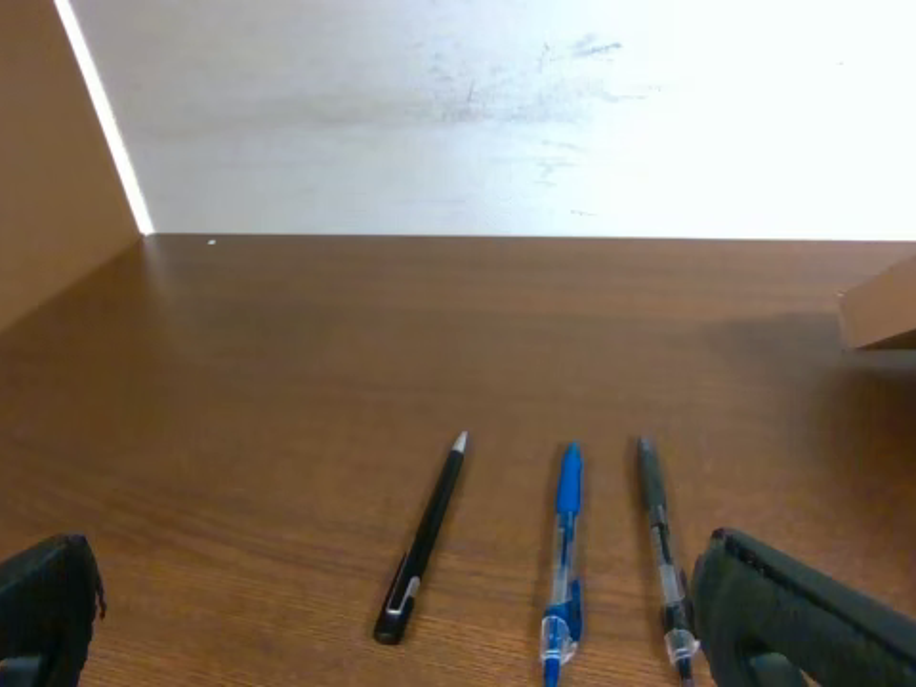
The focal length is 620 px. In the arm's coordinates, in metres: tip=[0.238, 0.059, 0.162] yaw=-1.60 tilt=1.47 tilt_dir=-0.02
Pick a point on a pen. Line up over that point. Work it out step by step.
Pen: at (407, 582)
Going straight down, the gripper lands: below the picture
Gap right in the picture ≈ -0.018 m
Gap up in the picture ≈ 0.125 m
Picture right, in the arm's axes = (cos(yaw), sin(yaw)) = (cos(-1.60), sin(-1.60)) = (-0.029, -1.000)
Picture up, in the arm's axes = (-sin(yaw), cos(yaw)) = (1.000, -0.029)
Move = gap right * picture right + gap up * picture up = -0.018 * (-0.029, -1.000) + 0.125 * (1.000, -0.029) = (0.126, 0.014) m
Target = tip + move = (0.238, 0.059) + (0.126, 0.014) = (0.364, 0.073) m
Length of the move = sqrt(0.126^2 + 0.014^2) = 0.127 m
Lined up to begin with (within 0.02 m)? 0.127 >= 0.02, so no
